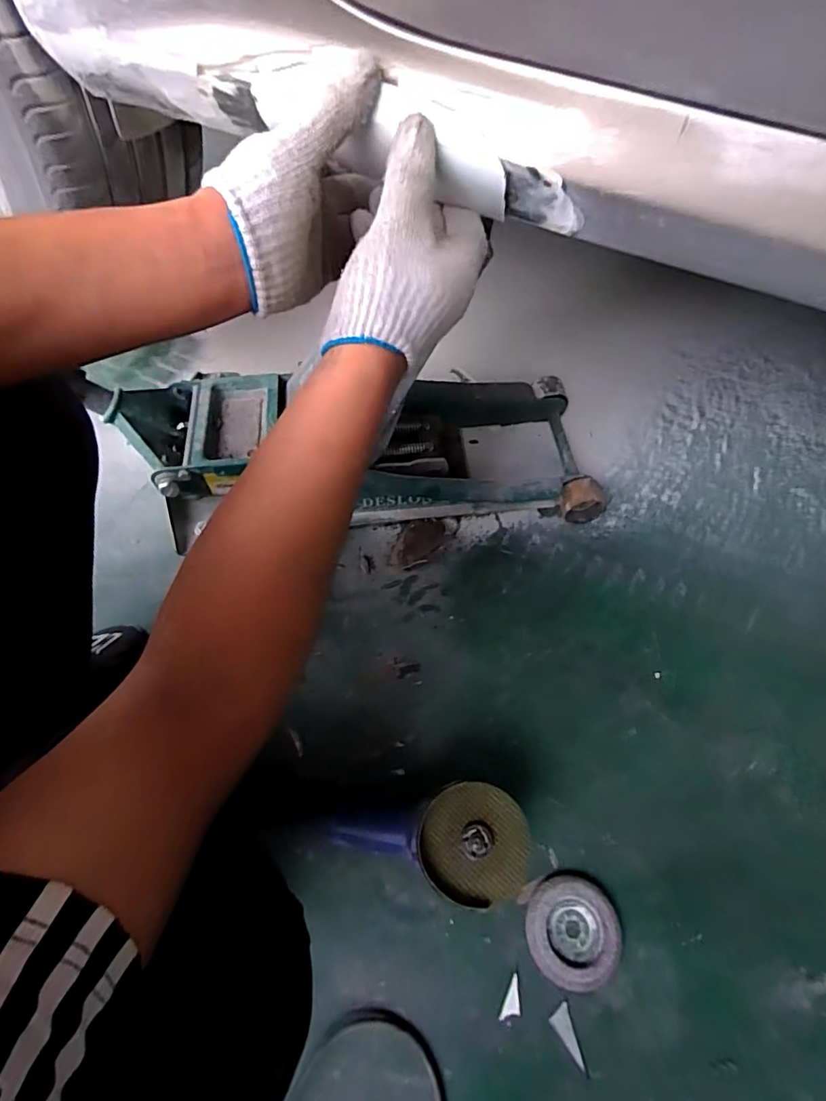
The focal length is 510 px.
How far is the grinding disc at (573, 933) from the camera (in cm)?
51.9
